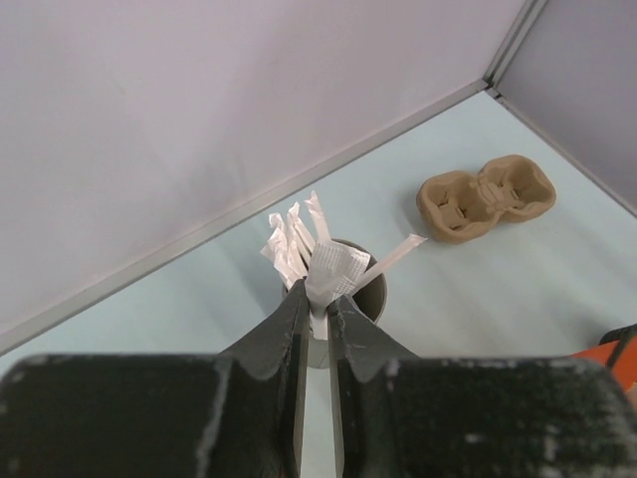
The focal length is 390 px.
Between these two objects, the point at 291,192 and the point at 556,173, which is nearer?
the point at 291,192

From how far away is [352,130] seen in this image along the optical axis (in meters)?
0.644

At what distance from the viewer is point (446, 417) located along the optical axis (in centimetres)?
3.1

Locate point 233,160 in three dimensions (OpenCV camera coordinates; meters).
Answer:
(-0.116, -0.106, 0.509)

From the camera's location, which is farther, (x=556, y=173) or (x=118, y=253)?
(x=556, y=173)

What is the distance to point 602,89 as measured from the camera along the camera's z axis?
67.0 centimetres

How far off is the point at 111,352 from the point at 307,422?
10.09 inches

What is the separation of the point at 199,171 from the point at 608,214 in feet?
2.193

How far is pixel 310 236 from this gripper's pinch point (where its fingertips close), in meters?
0.234

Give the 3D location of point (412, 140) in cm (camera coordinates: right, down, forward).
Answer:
(16.1, -18.0, 69.1)

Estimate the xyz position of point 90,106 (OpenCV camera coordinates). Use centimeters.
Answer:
(-19.8, -11.6, 32.8)

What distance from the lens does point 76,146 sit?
34.9 cm

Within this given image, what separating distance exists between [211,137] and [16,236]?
22.1 centimetres

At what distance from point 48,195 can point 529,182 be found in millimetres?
642

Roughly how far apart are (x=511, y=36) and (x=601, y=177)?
32.1cm

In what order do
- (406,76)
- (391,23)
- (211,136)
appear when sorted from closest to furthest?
(211,136)
(391,23)
(406,76)

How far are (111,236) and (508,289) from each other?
1.798ft

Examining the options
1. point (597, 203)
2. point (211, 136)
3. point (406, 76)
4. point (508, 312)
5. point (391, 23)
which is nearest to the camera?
point (211, 136)

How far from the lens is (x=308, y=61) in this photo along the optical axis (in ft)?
1.476

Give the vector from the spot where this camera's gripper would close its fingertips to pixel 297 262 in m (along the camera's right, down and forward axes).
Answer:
(-0.021, 0.001, 0.209)

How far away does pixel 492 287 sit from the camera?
22.55 inches

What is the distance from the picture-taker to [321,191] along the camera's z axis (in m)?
0.622

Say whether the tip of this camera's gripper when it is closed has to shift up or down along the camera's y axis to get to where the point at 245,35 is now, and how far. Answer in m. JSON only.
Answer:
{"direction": "up", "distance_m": 0.215}

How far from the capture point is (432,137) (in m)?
0.699

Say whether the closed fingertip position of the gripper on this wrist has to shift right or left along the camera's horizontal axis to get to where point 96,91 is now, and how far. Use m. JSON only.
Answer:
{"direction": "left", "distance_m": 0.187}

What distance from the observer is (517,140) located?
0.718 meters

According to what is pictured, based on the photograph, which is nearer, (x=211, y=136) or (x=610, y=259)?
(x=211, y=136)
